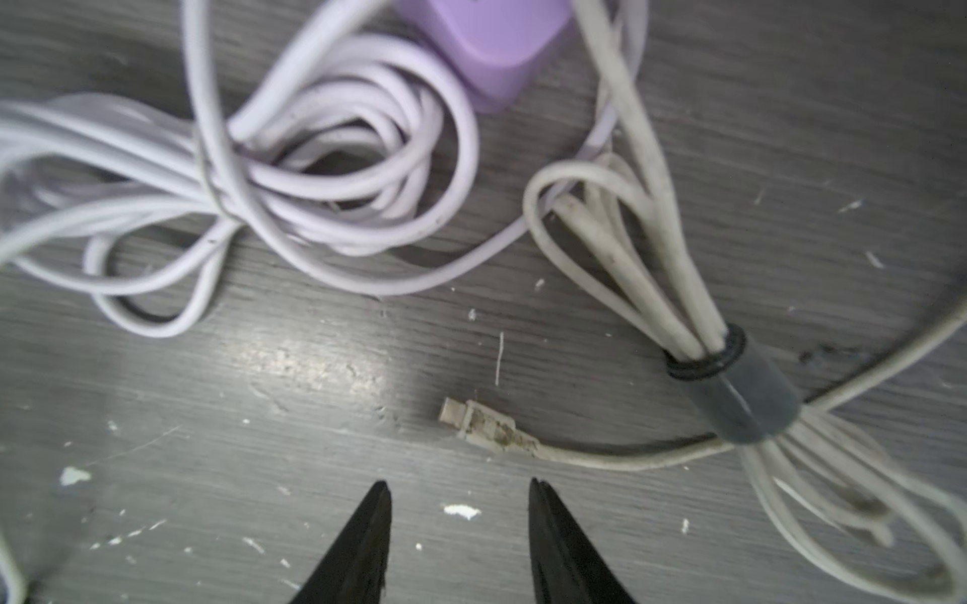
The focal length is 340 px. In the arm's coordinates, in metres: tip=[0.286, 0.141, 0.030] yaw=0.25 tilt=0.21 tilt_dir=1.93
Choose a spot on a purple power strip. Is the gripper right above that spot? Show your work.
Purple power strip: pixel (495, 39)
Going straight down, the gripper lands at: (469, 452)
Offset right in the image ≈ 0.005 m
Offset up in the image ≈ 0.099 m
Image right, in the arm's axes = (cos(yaw), sin(yaw)) = (cos(0.25), sin(0.25)) = (0.969, 0.247)
Image up, in the arm's axes = (-sin(yaw), cos(yaw)) = (-0.247, 0.969)
Move = offset right * image right + offset up * image up = 0.005 * (0.969, 0.247) + 0.099 * (-0.247, 0.969) = (-0.020, 0.097) m
New position = tip + move = (0.286, 0.141) + (-0.020, 0.097) = (0.266, 0.238) m
Length of the move = sqrt((-0.020)^2 + 0.097^2) = 0.099 m
Lined up (within 0.02 m)? 0.099 >= 0.02, so no
